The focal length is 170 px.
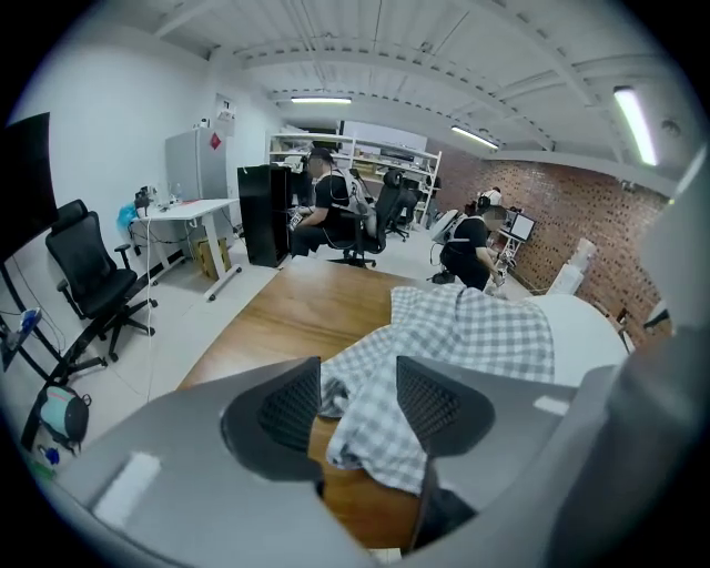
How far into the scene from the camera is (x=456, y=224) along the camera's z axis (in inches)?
58.77

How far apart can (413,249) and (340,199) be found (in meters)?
1.761

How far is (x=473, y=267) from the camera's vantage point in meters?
1.381

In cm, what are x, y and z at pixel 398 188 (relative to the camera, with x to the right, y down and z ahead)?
(40.1, -83.2, 145.7)

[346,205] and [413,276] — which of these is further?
[413,276]

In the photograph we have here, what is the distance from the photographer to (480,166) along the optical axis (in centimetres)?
337.8

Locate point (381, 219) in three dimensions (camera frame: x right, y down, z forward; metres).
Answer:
(0.223, -0.514, 1.458)

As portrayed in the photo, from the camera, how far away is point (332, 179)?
121.7 cm

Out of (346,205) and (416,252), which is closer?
(346,205)

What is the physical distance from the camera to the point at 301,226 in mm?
1346

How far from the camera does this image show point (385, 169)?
3.186 m

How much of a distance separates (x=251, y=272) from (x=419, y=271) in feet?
6.313

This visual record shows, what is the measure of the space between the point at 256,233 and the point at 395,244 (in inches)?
79.70

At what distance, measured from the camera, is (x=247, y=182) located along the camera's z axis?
124.7cm

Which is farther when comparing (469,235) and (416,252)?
(416,252)

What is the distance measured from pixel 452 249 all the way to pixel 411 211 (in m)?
1.482

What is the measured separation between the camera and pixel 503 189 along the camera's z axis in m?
2.836
